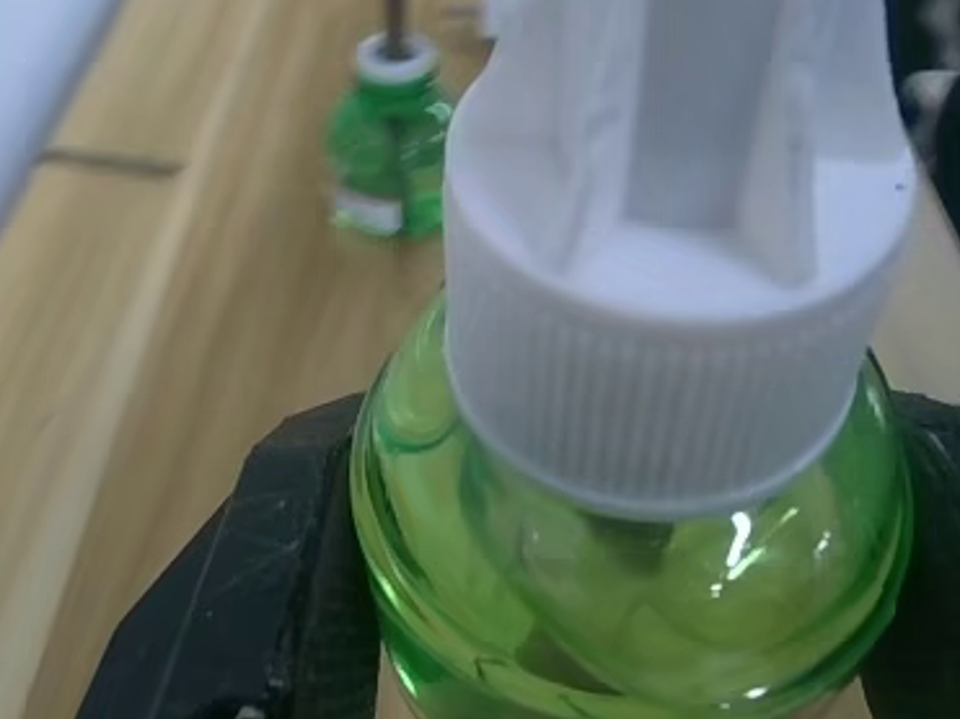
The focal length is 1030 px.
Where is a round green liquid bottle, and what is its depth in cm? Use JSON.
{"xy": [617, 673], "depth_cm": 6.6}
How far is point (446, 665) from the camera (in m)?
0.07
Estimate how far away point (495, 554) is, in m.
0.07
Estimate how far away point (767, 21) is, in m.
0.05
